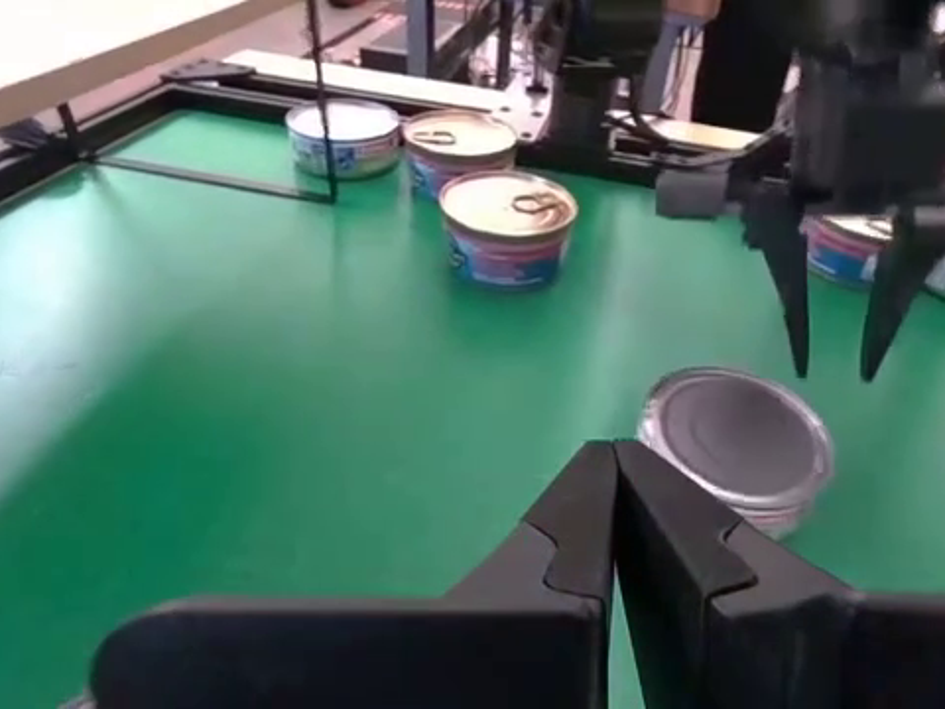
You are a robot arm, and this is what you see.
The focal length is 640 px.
What does the arm have to do, in the gripper's frame, to bring its fingertips to the can @ (508, 213)? Left 4 cm; up 1 cm; forward 31 cm
Is the pointing axis of your fingers within 3.7 cm of the silver-lidded tin @ (737, 432)? Reply YES or NO. NO
Would the hand remain short of the silver-lidded tin @ (737, 432) following a 30 cm forward move along its axis? Reply YES or NO. NO
